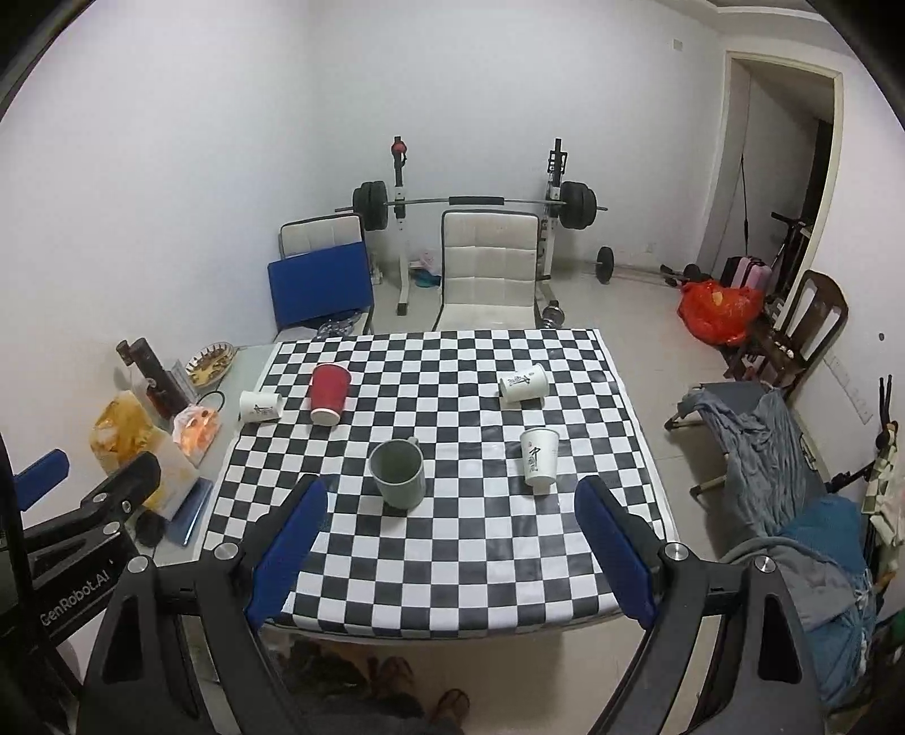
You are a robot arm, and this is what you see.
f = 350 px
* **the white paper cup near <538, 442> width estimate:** 0.061 m.
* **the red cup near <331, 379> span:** 0.131 m.
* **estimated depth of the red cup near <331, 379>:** 0.703 m.
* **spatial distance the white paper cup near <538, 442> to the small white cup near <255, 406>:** 0.585 m.
